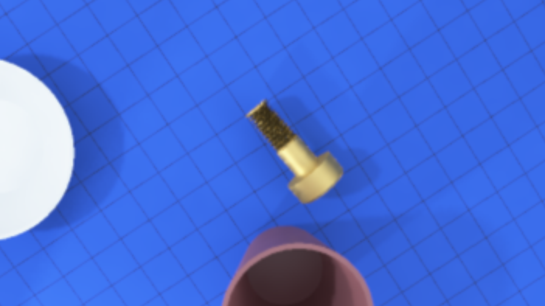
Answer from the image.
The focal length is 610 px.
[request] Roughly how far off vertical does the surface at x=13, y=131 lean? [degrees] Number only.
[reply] 90
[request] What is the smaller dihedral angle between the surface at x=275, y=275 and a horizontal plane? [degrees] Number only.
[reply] 0
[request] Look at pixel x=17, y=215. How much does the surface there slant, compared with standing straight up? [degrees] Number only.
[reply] 43
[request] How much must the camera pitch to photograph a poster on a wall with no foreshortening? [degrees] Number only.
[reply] 83
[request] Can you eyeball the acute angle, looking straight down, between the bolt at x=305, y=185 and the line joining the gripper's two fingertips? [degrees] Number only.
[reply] 50
